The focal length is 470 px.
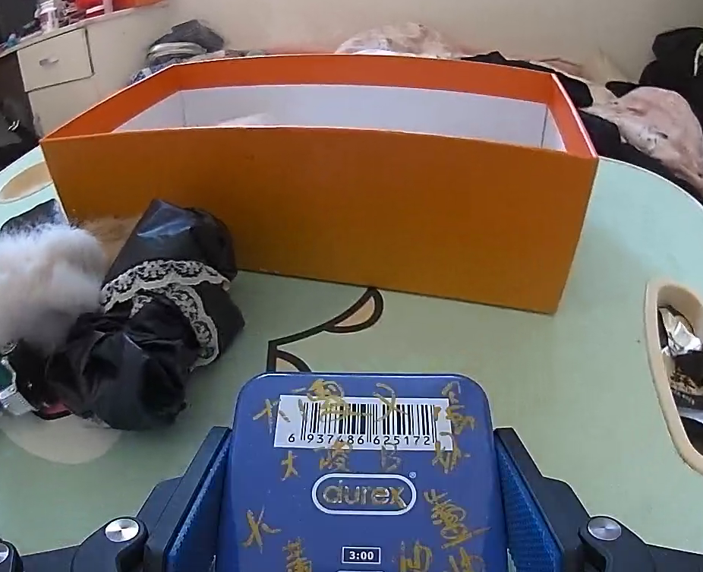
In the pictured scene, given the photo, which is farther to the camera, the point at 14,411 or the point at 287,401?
the point at 14,411

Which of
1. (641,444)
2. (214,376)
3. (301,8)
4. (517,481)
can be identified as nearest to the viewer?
(517,481)

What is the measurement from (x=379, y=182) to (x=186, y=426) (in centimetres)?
10.0

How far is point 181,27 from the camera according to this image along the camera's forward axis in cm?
131.0

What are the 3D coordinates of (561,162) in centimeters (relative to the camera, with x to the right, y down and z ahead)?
(6.3, -3.8, 12.8)

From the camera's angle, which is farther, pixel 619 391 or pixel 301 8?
pixel 301 8

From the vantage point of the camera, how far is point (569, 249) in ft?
0.482

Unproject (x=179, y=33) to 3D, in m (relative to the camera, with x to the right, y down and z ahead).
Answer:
(-0.559, -0.835, 1.308)

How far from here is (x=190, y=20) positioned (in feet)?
4.452

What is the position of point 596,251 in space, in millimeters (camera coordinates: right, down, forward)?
(120, -19, 209)

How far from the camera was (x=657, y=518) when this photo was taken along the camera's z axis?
0.341 ft

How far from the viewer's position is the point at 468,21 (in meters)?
1.163

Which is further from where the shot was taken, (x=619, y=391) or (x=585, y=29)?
(x=585, y=29)

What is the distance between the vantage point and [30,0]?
1349 mm

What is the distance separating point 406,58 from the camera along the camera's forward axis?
0.234 m

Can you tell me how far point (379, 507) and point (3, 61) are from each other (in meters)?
1.965

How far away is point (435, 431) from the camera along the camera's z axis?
0.321 ft

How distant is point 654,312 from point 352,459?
152 millimetres

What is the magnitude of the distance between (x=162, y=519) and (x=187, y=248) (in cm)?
8.7

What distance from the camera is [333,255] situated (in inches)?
7.04

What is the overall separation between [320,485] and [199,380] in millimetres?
79

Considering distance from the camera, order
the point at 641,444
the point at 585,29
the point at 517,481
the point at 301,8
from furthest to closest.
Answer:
the point at 301,8
the point at 585,29
the point at 641,444
the point at 517,481

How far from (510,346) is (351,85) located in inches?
6.67
